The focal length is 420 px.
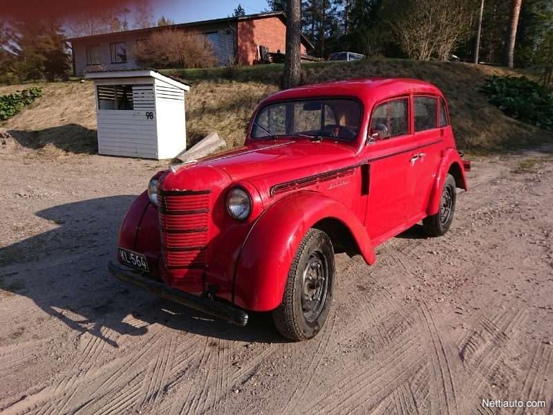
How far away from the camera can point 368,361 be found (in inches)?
115

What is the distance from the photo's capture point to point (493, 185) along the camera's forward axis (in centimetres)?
852

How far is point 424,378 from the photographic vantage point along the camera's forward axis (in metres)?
2.72

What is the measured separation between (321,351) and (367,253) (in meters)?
0.93

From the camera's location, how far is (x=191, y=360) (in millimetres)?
2973

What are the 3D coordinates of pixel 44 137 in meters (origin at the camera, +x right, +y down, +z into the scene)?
(-8.78, -2.65, 15.82)

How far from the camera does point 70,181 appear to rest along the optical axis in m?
9.39

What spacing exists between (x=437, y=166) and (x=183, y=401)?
404 centimetres

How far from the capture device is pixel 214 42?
25844 millimetres

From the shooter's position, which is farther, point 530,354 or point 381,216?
point 381,216

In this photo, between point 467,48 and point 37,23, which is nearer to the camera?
point 37,23

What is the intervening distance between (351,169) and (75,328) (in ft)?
8.69

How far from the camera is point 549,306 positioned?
3.57m

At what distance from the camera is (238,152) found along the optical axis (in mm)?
3832

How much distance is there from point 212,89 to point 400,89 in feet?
46.1

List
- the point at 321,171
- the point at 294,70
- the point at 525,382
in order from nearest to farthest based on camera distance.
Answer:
1. the point at 525,382
2. the point at 321,171
3. the point at 294,70

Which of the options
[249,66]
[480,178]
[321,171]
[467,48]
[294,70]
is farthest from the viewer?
[467,48]

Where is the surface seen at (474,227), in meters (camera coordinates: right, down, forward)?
(2.77, 0.28, 5.84)

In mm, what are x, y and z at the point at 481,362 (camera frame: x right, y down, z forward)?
(1403, 1057, 2861)

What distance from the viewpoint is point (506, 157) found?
1206cm

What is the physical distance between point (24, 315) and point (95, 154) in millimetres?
11429

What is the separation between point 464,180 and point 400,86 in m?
2.18

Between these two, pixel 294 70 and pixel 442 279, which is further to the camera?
pixel 294 70
